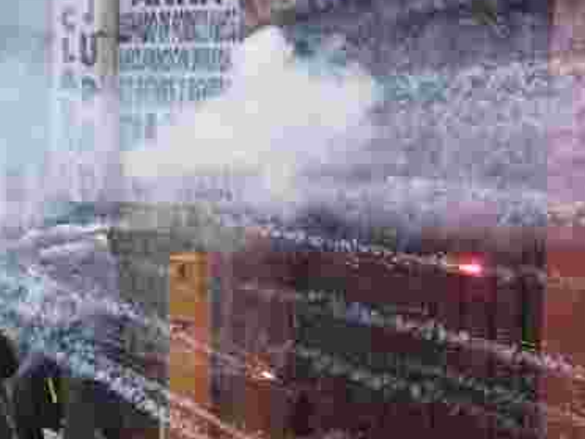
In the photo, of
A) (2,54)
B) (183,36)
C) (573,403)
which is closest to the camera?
(573,403)

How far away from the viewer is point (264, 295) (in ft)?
33.9

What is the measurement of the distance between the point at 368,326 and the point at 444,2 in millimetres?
2057

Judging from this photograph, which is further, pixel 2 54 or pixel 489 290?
pixel 2 54

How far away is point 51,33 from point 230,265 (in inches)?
85.9

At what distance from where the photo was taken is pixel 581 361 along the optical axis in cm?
882

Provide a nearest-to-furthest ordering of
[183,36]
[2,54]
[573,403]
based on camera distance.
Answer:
[573,403] → [183,36] → [2,54]

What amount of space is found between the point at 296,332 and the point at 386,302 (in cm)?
74

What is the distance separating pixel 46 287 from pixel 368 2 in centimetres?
268

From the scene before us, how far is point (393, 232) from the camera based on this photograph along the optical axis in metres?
9.90

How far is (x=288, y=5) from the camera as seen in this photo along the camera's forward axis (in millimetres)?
10039

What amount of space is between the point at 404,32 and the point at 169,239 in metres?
2.08

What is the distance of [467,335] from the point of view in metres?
9.56

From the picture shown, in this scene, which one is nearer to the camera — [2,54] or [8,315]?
[8,315]

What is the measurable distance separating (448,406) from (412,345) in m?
0.43

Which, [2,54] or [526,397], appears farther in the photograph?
[2,54]

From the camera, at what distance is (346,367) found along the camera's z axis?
33.5ft

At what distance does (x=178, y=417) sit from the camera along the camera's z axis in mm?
10169

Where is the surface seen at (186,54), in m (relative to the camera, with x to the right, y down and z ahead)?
(-0.69, -1.07, 10.44)

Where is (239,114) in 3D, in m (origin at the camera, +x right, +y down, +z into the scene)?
(-0.33, -0.65, 10.01)

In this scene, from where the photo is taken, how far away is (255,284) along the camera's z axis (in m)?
10.3

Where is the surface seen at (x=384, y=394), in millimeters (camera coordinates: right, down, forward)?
(568, 1078, 10073)

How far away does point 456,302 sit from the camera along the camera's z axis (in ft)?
31.5
